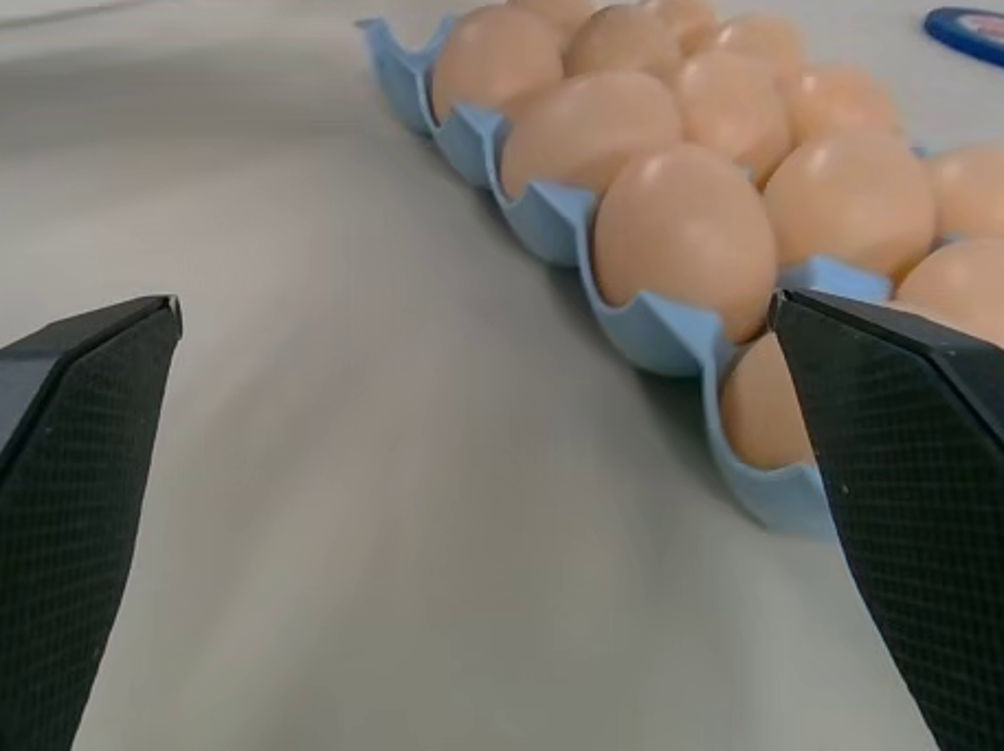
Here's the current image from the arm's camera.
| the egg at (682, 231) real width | 4 centimetres |
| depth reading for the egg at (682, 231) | 19 centimetres |
